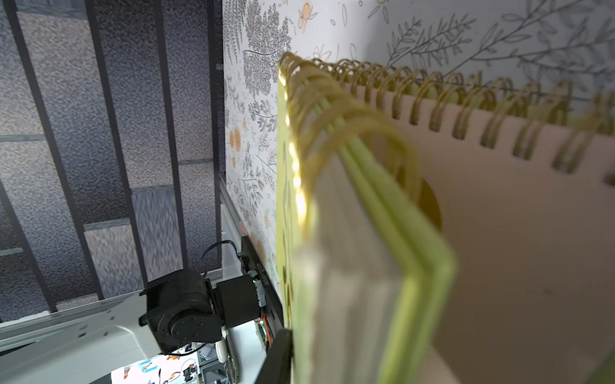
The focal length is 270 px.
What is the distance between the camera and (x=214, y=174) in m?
0.633

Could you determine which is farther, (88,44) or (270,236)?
(88,44)

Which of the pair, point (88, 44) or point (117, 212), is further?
point (117, 212)

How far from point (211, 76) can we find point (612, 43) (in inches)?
22.24

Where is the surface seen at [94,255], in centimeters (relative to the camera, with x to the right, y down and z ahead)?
(-45.7, 12.6, 58.7)

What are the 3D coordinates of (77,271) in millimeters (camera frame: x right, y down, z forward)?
(-490, 157, 585)

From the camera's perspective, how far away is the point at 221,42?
51.8cm

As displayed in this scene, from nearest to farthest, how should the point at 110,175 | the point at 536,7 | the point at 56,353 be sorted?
the point at 536,7
the point at 56,353
the point at 110,175

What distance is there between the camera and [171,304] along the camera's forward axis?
1.066ft

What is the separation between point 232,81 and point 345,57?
0.310 m

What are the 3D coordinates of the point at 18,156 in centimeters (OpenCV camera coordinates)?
(-48.0, -5.5, 45.2)

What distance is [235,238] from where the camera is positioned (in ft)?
1.809

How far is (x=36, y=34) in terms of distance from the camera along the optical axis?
0.400 meters

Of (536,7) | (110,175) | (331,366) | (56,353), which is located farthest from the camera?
(110,175)

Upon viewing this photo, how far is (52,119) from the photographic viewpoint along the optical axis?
1.482 ft

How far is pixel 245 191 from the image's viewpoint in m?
0.453

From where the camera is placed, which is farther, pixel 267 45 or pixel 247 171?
pixel 247 171

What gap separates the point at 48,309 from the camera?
0.595 m

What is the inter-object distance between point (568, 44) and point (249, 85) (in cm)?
33.6

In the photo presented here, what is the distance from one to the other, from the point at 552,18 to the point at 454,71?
0.113 ft

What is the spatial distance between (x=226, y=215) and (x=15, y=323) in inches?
18.91

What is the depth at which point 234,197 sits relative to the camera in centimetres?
52.7

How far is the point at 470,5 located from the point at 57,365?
43.4 cm
